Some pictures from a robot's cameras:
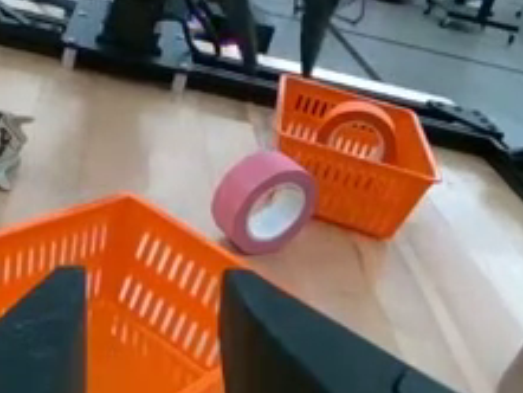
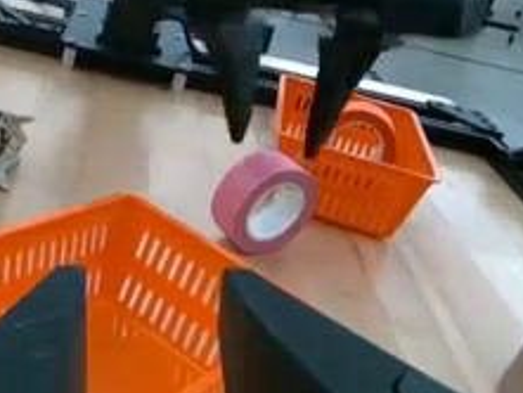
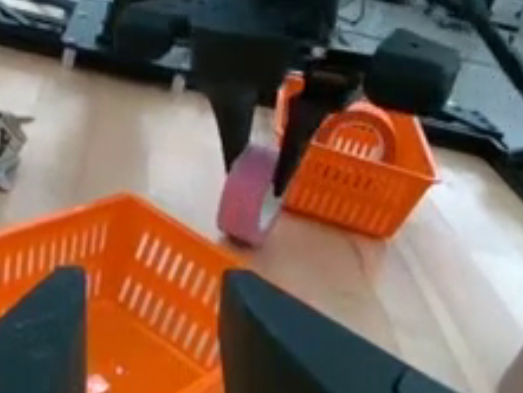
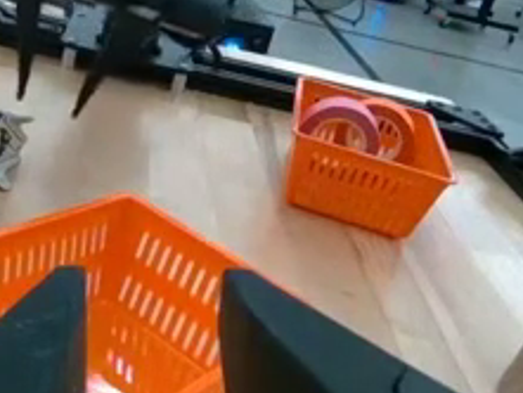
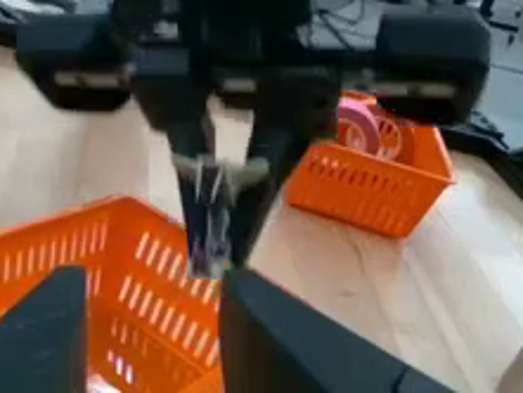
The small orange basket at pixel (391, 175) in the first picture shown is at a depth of 21.5 inches.
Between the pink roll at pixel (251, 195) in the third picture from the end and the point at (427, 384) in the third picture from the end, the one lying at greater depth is the pink roll at pixel (251, 195) in the third picture from the end.
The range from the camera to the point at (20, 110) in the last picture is 22.5 inches.
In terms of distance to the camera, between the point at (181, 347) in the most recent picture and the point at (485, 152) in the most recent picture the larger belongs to the point at (485, 152) in the most recent picture.
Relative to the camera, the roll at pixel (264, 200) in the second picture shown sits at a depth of 18.9 inches.
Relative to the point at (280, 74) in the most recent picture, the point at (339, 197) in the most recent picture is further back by 9.8 inches.
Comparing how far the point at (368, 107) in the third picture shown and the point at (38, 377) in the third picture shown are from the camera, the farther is the point at (368, 107) in the third picture shown.
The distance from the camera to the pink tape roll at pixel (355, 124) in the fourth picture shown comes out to 24.2 inches.
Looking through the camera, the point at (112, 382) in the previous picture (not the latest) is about 13.3 inches away.
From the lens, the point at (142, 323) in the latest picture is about 14.8 inches away.
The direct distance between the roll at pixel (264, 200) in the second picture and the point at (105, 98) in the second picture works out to 9.2 inches.
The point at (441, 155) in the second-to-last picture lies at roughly 23.5 inches from the camera.
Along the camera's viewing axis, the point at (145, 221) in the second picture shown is 14.7 inches out.
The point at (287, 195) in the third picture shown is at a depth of 22.0 inches.
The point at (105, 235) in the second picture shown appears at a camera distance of 14.5 inches.
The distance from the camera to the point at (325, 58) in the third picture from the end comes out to 17.0 inches.
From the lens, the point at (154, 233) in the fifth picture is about 14.7 inches away.
